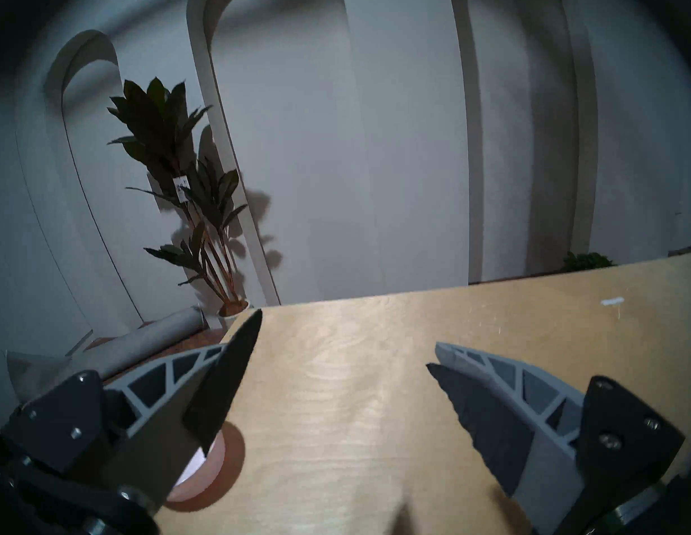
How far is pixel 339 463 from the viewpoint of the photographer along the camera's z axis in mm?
258

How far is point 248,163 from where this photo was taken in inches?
63.08

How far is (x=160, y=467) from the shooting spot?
0.199 ft

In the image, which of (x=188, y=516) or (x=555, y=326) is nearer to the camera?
(x=188, y=516)

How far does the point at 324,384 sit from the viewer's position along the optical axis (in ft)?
1.168

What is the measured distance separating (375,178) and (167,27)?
1377 mm

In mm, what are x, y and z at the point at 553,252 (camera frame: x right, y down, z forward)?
(1422, -102, 1728)

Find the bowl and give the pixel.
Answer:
[198,463]

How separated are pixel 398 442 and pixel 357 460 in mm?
46

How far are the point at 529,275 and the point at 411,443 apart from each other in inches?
77.75

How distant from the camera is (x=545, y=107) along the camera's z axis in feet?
4.470

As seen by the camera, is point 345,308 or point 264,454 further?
point 345,308

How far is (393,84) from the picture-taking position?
1228mm

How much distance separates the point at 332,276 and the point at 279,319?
1385 millimetres

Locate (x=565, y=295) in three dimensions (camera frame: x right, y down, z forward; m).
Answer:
(0.368, 0.047, 0.417)

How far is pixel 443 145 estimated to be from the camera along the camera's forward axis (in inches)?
52.54

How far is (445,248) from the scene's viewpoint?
5.154ft

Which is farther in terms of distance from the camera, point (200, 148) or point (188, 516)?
point (200, 148)
